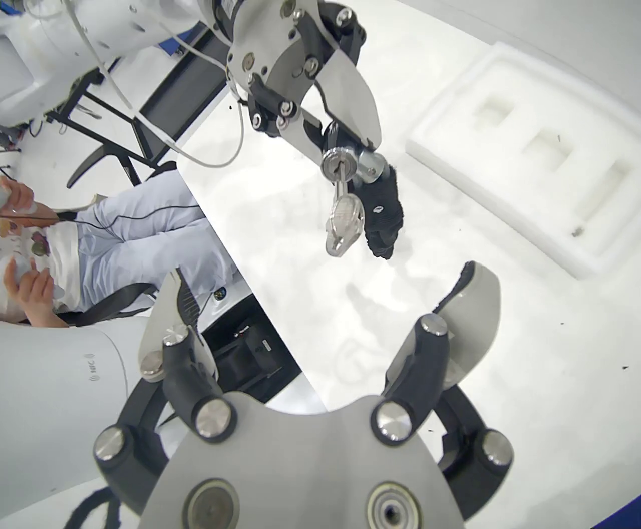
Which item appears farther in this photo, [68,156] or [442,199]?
[68,156]

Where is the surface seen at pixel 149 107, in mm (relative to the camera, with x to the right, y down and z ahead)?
(-745, -669, 1074)

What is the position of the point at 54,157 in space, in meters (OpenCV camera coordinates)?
(-2.452, -0.905, 2.130)

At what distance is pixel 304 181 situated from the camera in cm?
46.7

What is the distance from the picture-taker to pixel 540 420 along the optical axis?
0.28m

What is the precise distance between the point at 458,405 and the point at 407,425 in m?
0.04

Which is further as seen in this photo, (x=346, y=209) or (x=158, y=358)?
(x=346, y=209)

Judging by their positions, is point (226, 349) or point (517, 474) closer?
point (517, 474)

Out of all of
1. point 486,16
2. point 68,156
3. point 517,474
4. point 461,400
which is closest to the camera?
point 461,400

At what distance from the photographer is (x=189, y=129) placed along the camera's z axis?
94.5 centimetres

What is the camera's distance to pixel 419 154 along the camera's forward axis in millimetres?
364

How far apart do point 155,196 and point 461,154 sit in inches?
30.67

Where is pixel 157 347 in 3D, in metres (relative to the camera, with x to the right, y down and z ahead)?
(-0.055, 0.035, 0.084)

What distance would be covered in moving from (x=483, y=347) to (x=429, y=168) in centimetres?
36.5

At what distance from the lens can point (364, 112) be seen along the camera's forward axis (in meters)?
0.13

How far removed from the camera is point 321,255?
43.2 centimetres

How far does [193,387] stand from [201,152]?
2.090 feet

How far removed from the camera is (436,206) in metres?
0.37

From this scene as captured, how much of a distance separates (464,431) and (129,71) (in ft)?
10.13

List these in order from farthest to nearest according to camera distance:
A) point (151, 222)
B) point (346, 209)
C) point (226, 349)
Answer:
point (226, 349) → point (151, 222) → point (346, 209)

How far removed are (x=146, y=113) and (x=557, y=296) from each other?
4.969ft

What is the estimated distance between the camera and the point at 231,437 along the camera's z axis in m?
0.06

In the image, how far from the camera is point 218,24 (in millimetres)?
178
